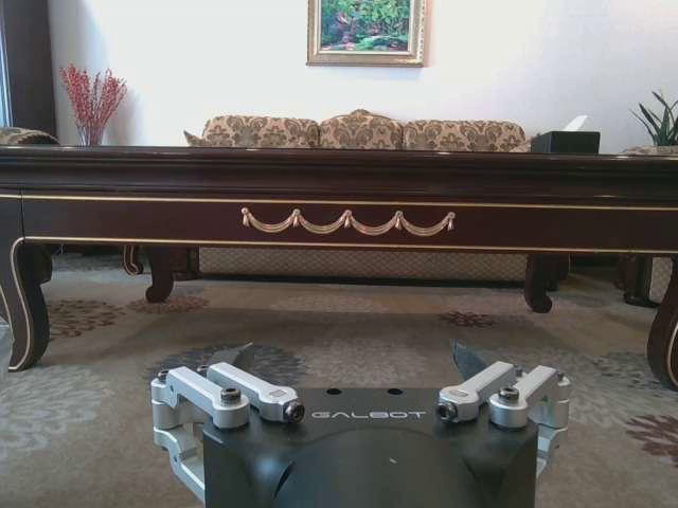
Input: Depth-wise, which is further back, the spot at pixel (487, 90) or the table located at (339, 176)?
Output: spot at pixel (487, 90)
Input: How far from the camera would you say the spot at pixel (439, 21) is, in centimetres? Roughly is fine. Digits only.
Output: 277
Input: What's the camera depth reading for the spot at pixel (295, 332), in centimetres? Roughly is fine. Digits only.
Output: 128
Input: Which one is farther, camera-wise: the spot at pixel (63, 151) or the spot at pixel (287, 357)?
Output: spot at pixel (287, 357)
